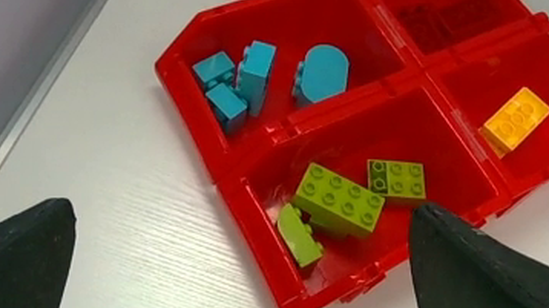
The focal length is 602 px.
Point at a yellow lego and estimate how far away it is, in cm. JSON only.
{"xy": [517, 120], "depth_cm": 50.9}
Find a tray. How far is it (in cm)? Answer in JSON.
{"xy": [175, 69], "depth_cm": 48.8}
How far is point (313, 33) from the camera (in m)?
0.550
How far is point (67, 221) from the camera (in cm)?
14.7
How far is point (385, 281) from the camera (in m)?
0.467
